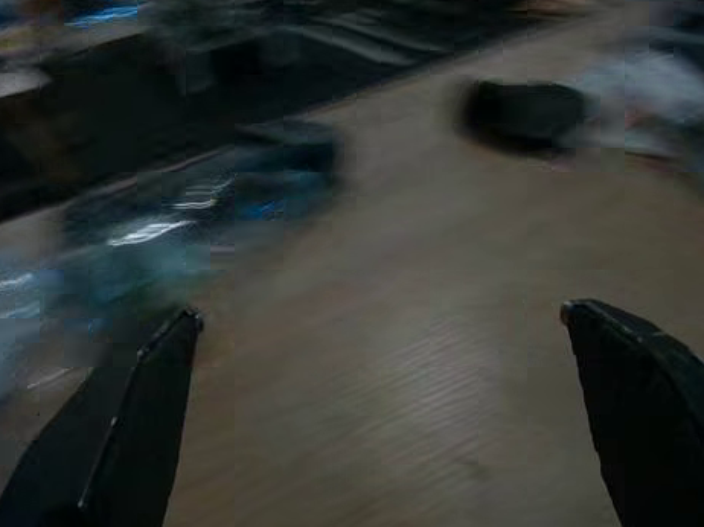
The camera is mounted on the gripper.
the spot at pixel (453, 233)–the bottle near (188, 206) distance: 6 inches
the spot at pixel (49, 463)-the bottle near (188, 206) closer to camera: The spot at pixel (49, 463)
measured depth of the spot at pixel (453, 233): 15 inches
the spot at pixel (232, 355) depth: 12 inches
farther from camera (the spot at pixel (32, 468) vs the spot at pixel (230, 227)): The spot at pixel (230, 227)
